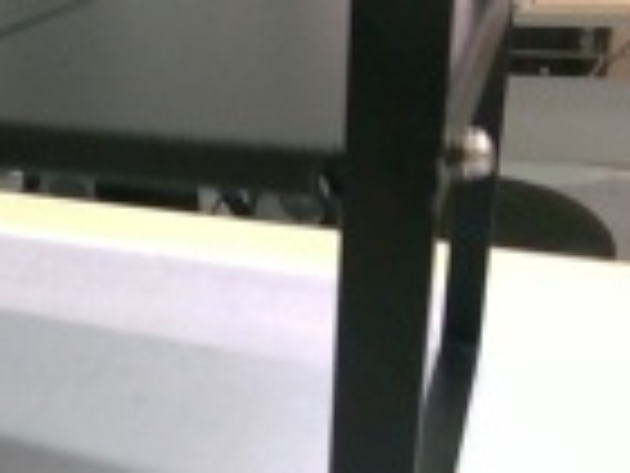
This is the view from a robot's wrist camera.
the point at (83, 105) → the point at (452, 434) length (centimetres) = 20.3
depth of the point at (285, 38) (centimetres) = 24.7
the point at (83, 191) distance to camera (centimetres) = 164.2
camera range to the point at (623, 322) (centimetres) = 42.5
